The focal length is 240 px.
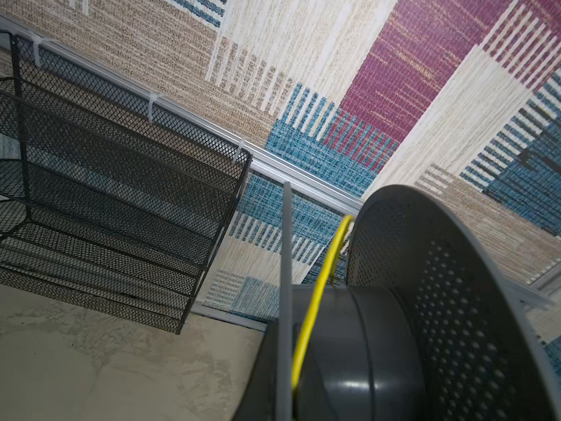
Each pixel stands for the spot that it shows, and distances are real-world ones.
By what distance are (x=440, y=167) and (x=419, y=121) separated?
10.4 centimetres

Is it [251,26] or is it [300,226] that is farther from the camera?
[300,226]

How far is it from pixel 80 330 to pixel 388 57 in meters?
0.663

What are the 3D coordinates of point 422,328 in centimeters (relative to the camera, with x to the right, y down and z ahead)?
(6.4, 4.9, 10.5)

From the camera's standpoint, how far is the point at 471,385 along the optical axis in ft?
0.261

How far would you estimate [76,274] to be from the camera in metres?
0.476

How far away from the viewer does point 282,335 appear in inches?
2.78

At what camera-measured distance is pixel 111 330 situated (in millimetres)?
454

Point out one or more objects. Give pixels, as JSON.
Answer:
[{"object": "yellow cable", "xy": [314, 302]}]

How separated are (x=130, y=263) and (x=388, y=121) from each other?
0.549 meters

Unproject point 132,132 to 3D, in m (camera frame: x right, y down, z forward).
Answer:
(-0.218, -0.109, 0.354)

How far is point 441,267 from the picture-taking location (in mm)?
93

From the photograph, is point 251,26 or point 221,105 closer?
point 251,26

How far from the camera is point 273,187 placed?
0.455 metres

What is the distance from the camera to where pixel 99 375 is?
0.400m

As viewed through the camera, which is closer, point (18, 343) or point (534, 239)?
point (18, 343)

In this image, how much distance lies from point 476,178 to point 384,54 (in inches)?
11.63

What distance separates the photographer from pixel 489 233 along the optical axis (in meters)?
0.514
